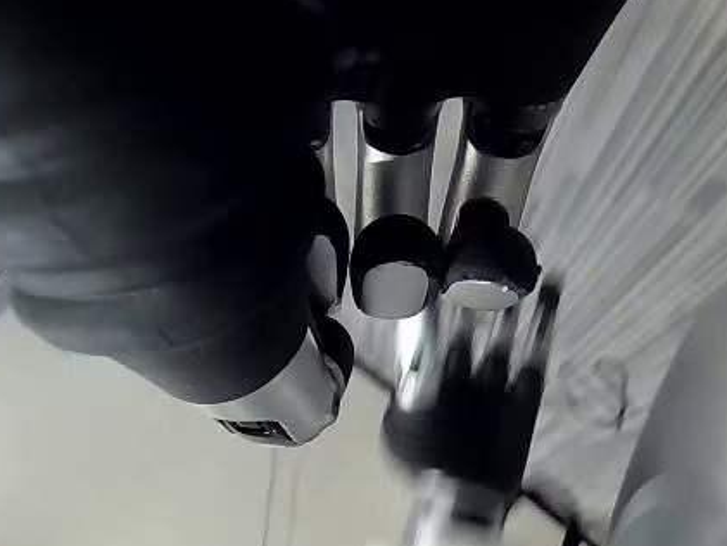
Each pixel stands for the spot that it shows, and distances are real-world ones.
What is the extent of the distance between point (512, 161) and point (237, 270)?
0.276 ft

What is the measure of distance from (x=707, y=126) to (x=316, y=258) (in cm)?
69.9

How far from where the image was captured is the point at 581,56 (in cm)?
9.4

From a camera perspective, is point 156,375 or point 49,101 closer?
point 49,101

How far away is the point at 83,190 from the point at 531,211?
0.922 meters

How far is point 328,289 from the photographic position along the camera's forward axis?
11.0 centimetres

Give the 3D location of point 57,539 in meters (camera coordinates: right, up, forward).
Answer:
(-0.610, -0.529, 0.941)

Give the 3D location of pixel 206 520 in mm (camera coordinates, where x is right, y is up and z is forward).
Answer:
(-324, -510, 1001)

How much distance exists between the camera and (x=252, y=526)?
1010 millimetres

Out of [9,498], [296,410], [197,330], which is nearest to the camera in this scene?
[197,330]

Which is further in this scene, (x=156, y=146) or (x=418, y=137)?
(x=418, y=137)

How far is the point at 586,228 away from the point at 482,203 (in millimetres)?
792

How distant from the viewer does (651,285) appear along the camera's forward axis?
2.787ft

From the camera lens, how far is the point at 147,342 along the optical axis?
0.064m

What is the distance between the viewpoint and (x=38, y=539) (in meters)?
0.935

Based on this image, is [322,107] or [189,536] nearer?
[322,107]

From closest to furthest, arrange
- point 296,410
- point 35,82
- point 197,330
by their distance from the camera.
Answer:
point 35,82, point 197,330, point 296,410

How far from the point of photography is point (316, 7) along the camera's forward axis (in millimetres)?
66

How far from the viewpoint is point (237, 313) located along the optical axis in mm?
67

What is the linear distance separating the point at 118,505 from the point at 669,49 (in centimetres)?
115.0

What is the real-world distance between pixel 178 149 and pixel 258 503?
1116mm

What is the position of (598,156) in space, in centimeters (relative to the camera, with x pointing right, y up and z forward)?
(31.5, 15.4, 76.1)

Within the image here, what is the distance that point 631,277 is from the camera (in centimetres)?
86.3
